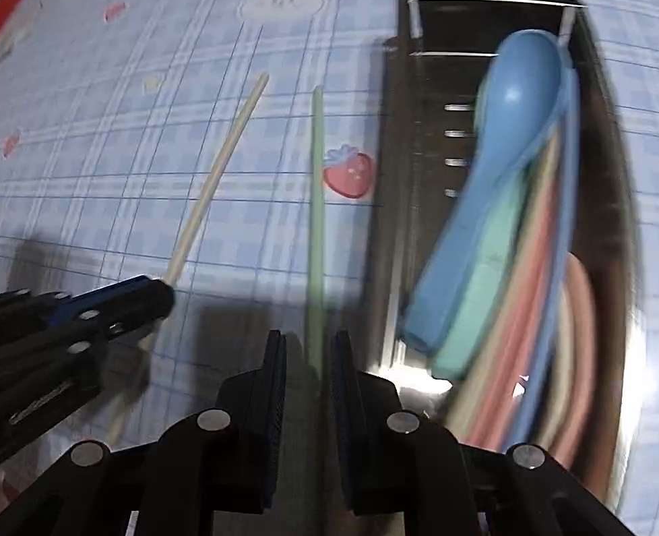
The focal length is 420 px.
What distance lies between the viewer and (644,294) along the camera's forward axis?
146 millimetres

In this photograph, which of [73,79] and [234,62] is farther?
[73,79]

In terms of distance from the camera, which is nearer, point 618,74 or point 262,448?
point 262,448

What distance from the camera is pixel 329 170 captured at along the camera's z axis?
0.198 m

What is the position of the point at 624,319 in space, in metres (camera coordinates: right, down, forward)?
(0.103, 0.020, 0.117)

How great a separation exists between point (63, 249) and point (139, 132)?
0.093m

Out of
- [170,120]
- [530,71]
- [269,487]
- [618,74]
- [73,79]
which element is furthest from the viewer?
[73,79]

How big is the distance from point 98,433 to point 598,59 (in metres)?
0.311

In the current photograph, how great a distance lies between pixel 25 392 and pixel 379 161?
176 millimetres

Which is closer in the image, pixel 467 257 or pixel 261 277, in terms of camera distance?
pixel 467 257

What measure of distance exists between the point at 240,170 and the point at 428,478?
0.596 feet

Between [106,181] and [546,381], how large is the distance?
10.40 inches

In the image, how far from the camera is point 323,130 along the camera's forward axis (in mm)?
203

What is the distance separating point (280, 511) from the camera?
16.1 cm

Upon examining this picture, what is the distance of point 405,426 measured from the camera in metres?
0.082

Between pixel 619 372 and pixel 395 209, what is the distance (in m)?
0.101

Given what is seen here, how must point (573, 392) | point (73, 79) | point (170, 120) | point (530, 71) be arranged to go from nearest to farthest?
point (573, 392)
point (530, 71)
point (170, 120)
point (73, 79)

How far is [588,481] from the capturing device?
11.3 centimetres

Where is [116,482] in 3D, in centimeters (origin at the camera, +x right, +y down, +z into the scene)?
(-4.0, 4.2, 6.5)

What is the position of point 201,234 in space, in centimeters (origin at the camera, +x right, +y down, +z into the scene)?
(-6.6, -1.7, 20.6)

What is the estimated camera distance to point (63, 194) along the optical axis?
24.5 cm

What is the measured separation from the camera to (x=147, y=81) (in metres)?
0.252

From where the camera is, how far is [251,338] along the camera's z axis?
185 millimetres
